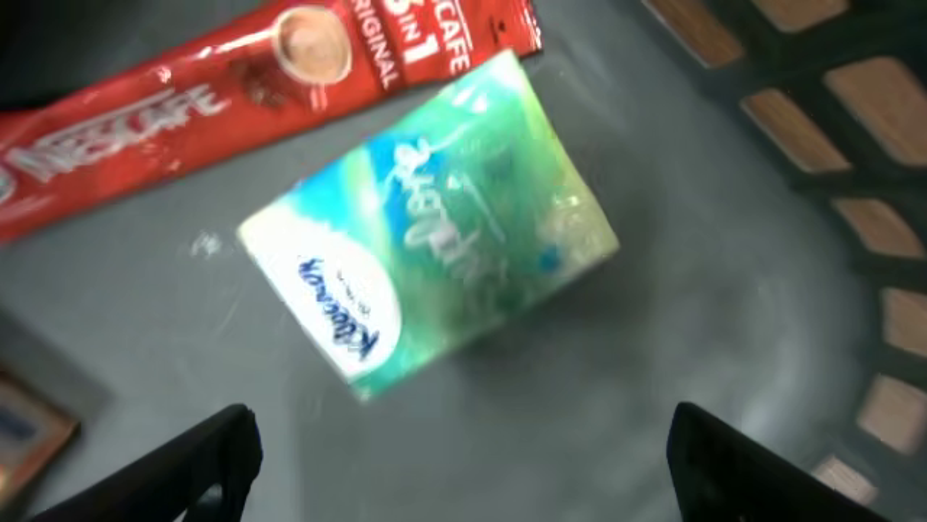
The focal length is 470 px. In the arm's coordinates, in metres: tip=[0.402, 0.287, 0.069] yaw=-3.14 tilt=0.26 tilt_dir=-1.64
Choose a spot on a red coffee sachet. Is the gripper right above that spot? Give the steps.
Red coffee sachet: pixel (217, 87)
Going straight down, the gripper lands at: (458, 348)
Offset right in the picture ≈ -0.057 m
Offset up in the picture ≈ 0.069 m
Picture right, in the arm's axes = (cos(yaw), sin(yaw)) = (cos(-3.14), sin(-3.14)) = (-1.000, -0.002)
Picture up, in the arm's axes = (-sin(yaw), cos(yaw)) = (0.002, -1.000)
Move = offset right · picture right + offset up · picture up = -0.057 · (-1.000, -0.002) + 0.069 · (0.002, -1.000) = (0.057, -0.069) m
Goal = tip + move = (0.402, 0.287) + (0.057, -0.069) = (0.459, 0.218) m
Distance to move = √(0.057² + (-0.069)²) = 0.089 m
Lined up (within 0.02 m)? 0.089 ≥ 0.02, so no
